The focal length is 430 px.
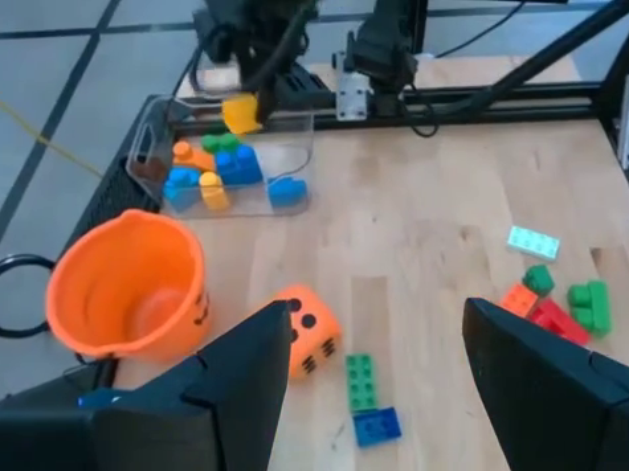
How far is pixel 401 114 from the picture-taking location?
2.368 ft

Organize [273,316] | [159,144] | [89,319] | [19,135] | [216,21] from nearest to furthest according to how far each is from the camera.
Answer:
[273,316] → [216,21] → [89,319] → [159,144] → [19,135]

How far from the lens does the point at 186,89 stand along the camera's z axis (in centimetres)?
82.6

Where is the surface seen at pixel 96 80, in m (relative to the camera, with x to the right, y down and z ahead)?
(-1.169, -0.834, 2.344)

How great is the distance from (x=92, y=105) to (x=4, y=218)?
2.365 ft

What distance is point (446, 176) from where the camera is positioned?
662 millimetres

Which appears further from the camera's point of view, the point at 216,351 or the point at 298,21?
the point at 298,21

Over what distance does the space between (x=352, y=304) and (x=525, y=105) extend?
465mm

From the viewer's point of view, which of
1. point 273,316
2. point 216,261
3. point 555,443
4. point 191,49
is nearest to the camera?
point 555,443

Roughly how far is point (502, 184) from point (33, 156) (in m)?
2.15

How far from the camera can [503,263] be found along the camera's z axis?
0.57 metres

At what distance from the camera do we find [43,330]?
1.49 metres

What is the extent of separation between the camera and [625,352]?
0.49 metres

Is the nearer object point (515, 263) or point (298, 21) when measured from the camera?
point (298, 21)

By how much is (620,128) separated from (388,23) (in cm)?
39.8

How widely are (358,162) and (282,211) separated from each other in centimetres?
15.0

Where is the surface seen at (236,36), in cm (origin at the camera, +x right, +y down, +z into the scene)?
(-7.4, -18.9, 41.0)

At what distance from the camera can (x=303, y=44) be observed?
455mm

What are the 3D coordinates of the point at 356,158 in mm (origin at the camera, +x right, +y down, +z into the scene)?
(70, -127, 701)

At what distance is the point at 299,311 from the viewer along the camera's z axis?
480 mm

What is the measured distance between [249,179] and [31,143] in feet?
6.39

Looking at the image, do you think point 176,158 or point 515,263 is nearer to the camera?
point 515,263

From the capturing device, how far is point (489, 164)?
66.6 cm
